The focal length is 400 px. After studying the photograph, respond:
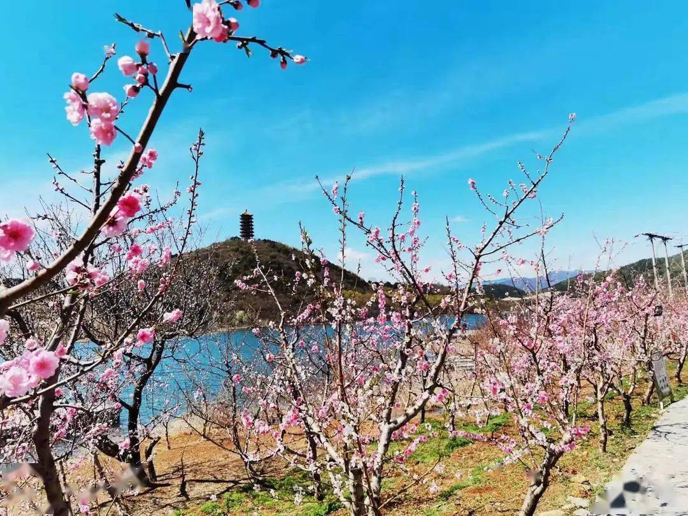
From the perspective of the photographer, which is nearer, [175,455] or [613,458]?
[613,458]

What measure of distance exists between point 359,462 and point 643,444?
642 cm

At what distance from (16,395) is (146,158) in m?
2.07

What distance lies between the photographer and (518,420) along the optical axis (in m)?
5.14

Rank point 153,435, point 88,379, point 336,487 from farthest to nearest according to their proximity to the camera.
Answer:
1. point 153,435
2. point 88,379
3. point 336,487

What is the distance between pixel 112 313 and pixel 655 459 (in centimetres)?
1023

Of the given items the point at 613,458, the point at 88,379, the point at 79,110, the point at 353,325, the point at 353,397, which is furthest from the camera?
the point at 88,379

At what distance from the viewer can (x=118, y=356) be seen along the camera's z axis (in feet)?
19.9

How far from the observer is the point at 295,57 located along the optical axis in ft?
5.94

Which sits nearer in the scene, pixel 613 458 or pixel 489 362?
pixel 613 458

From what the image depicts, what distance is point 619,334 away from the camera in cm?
1072

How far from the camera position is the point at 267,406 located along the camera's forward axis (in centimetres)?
778

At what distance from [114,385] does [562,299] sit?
39.4ft

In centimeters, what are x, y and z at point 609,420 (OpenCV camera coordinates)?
(603, 369, 917)

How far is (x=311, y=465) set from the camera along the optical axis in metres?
4.26

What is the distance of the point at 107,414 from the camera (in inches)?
335

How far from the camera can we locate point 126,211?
1.68 m

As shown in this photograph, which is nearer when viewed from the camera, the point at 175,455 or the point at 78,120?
the point at 78,120

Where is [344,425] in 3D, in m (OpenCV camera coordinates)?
(0.00, 1.40, 3.38)

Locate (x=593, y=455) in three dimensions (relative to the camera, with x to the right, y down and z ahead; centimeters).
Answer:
(432, 343, 699)

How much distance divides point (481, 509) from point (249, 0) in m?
6.67

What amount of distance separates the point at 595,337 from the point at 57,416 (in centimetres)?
1008

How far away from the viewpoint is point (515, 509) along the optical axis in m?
5.57
